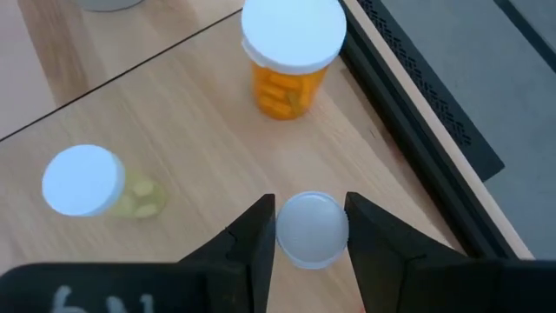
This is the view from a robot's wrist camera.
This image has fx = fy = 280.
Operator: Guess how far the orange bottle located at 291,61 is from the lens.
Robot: 12 cm
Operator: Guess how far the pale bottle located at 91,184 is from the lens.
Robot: 10 cm
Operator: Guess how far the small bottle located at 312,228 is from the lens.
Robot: 10 cm
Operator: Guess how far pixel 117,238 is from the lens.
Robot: 16 cm
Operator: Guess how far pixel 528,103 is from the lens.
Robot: 123 cm
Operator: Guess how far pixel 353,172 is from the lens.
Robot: 17 cm
